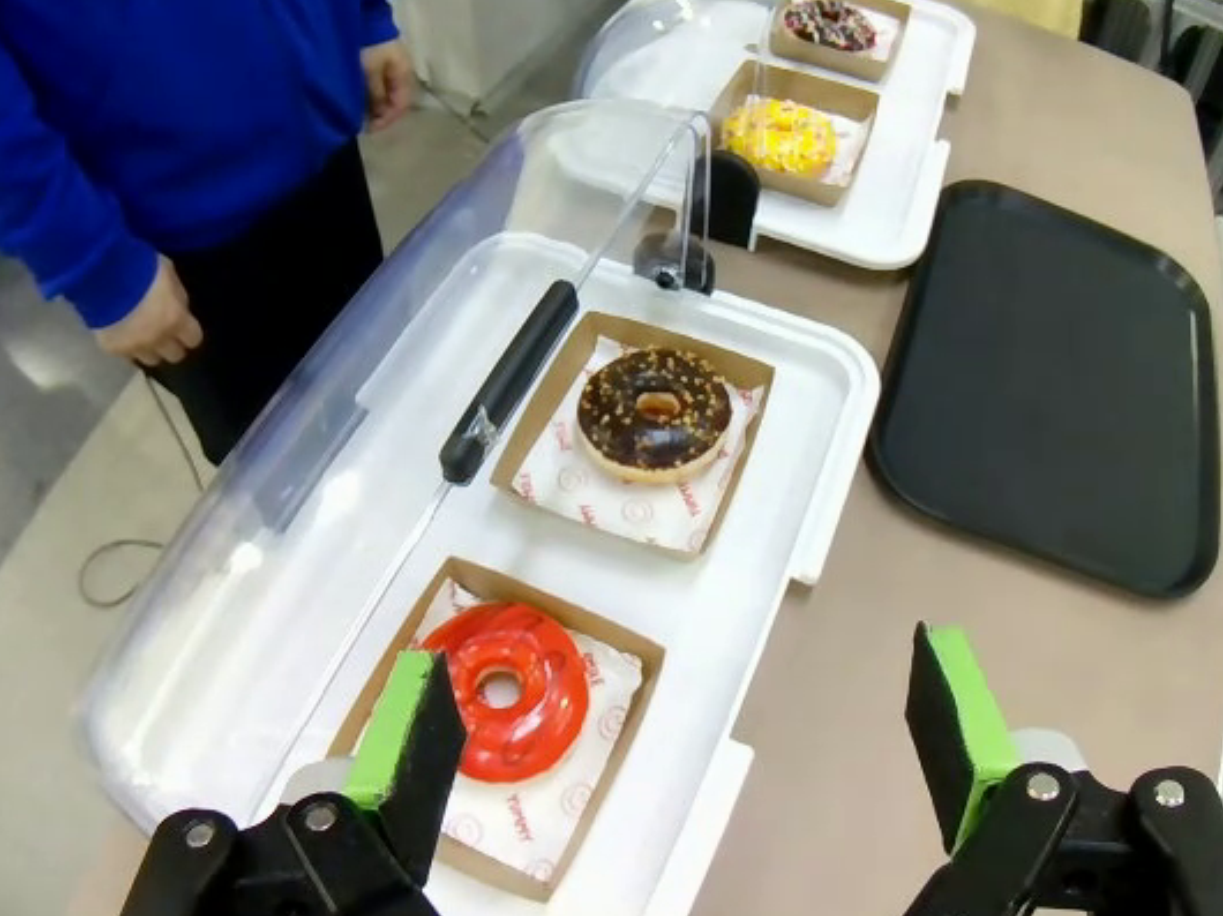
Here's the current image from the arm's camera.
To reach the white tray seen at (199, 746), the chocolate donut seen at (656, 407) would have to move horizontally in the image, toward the left.
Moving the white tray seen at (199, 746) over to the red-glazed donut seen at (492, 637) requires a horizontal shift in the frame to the right.
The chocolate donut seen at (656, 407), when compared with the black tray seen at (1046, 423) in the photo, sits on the left.
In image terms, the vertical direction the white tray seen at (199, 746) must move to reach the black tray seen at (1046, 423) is up.
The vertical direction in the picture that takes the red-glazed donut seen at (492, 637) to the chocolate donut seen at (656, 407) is up.
